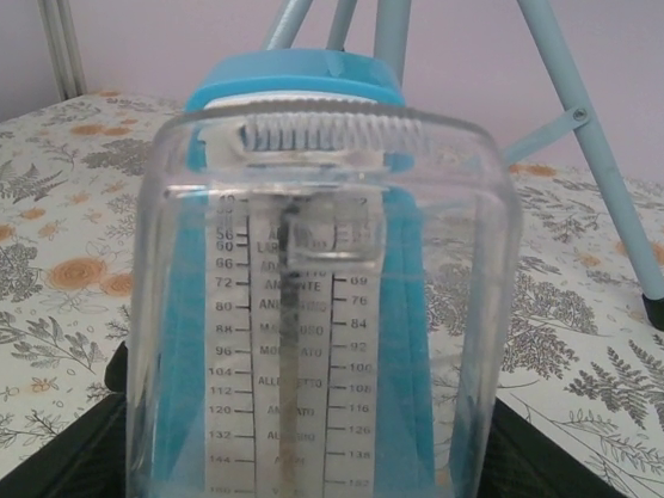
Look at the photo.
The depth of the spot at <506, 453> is 0.077 m.
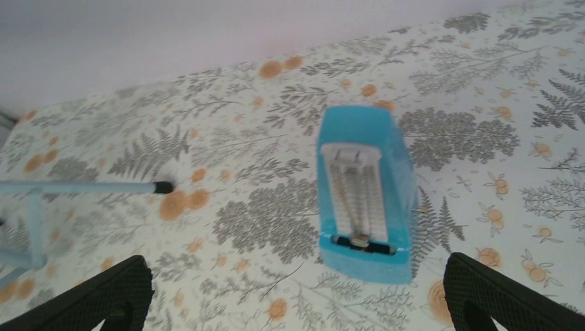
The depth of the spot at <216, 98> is 0.502 m.
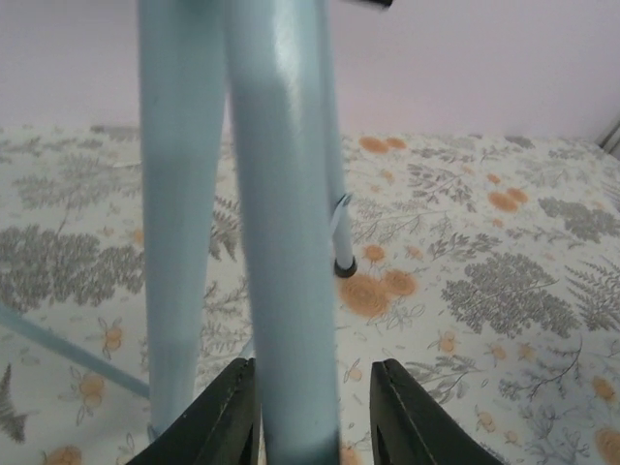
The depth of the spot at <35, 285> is 0.290 m.
